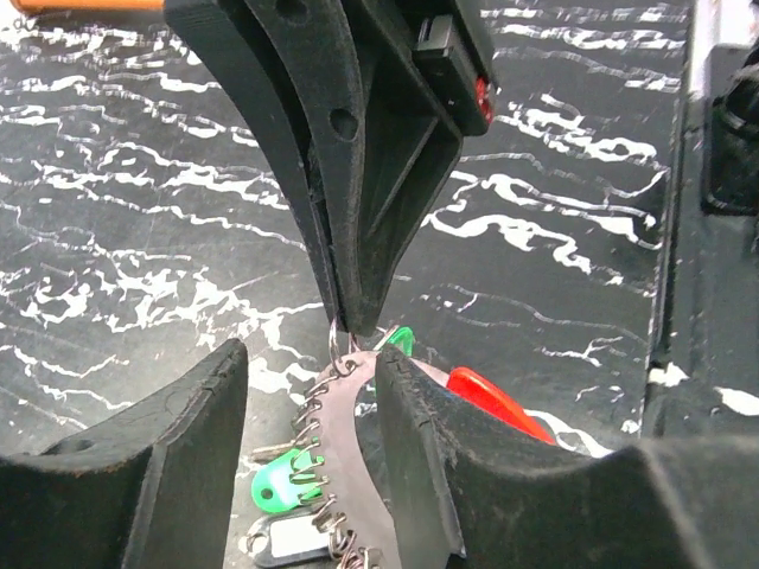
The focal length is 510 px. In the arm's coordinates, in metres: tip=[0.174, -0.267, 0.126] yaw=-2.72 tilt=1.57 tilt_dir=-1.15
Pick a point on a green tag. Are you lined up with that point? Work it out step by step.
Green tag: at (276, 494)
Spot straight below the gripper: (322, 417)
Offset right in the image ≈ -0.026 m
Offset up in the image ≈ -0.005 m
Image right, in the arm's axes = (cos(yaw), sin(yaw)) = (cos(-2.72), sin(-2.72)) = (-0.912, -0.409)
Image up, in the arm's axes = (-sin(yaw), cos(yaw)) = (0.409, -0.912)
Move = offset right · image right + offset up · image up = -0.026 · (-0.912, -0.409) + (-0.005) · (0.409, -0.912) = (0.022, 0.015) m
Target = tip + move = (0.174, -0.267) + (0.022, 0.015) = (0.196, -0.252) m
Distance to move = √(0.022² + 0.015²) = 0.027 m
Lined up (within 0.02 m)? 0.027 ≥ 0.02, so no
